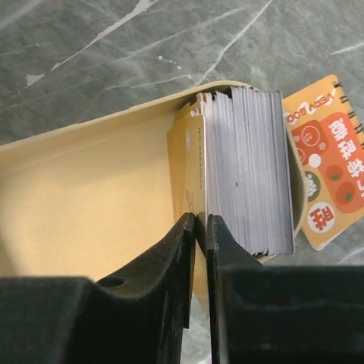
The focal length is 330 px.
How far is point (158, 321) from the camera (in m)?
0.067
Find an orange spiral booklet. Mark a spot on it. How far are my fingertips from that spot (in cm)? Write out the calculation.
Where the fingertips would meet: at (202, 221), depth ~ 14.9 cm
Orange spiral booklet: at (338, 151), depth ~ 24.0 cm
Forward = object depth - fingertip depth = 24.0 - 14.9 = 9.1 cm
Right of the fingertips ~ 9.6 cm
Down from the fingertips ~ -3.9 cm
Total distance = sqrt(forward**2 + right**2 + down**2) = sqrt(9.1**2 + 9.6**2 + (-3.9)**2) = 13.8 cm
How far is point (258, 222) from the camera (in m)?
0.168
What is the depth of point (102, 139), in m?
0.197
